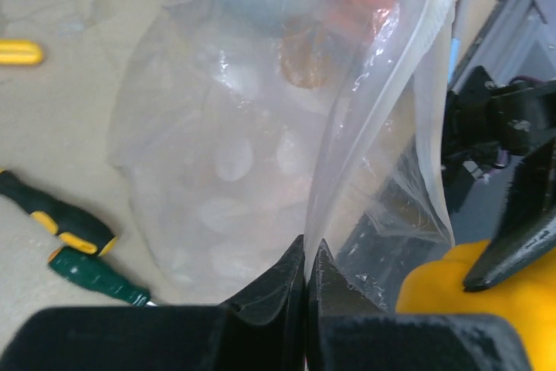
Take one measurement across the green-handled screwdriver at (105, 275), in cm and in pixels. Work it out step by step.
Real size ≈ 2.3 cm
Edge pixels: (98, 291), (109, 266)
Apparent size = √((109 - 98)² + (291 - 266)²) = 27 px
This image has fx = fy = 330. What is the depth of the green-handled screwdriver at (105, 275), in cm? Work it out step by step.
Depth = focal length × real size / apparent size = 330 × 2.3 / 27 = 28.1 cm
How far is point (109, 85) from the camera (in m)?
0.306
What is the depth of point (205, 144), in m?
0.337
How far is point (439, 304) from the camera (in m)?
0.117
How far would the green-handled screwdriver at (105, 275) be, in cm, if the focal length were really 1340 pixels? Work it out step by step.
Depth = focal length × real size / apparent size = 1340 × 2.3 / 27 = 114.1 cm
